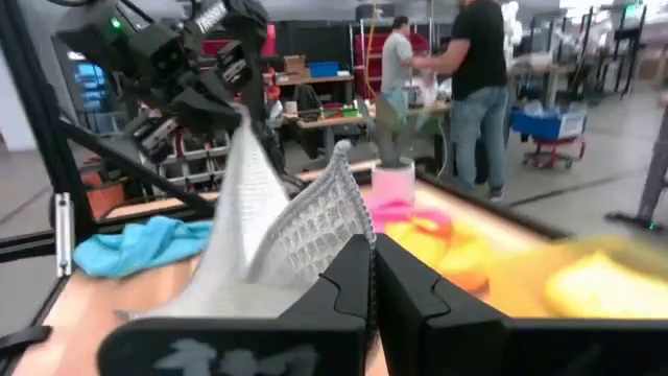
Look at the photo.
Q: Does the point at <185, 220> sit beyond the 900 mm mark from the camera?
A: No.
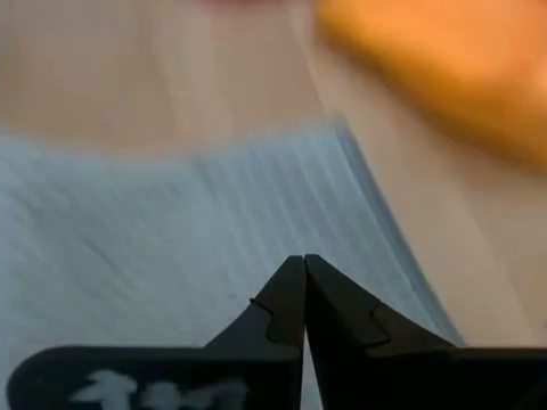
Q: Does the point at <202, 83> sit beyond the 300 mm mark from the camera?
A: No.
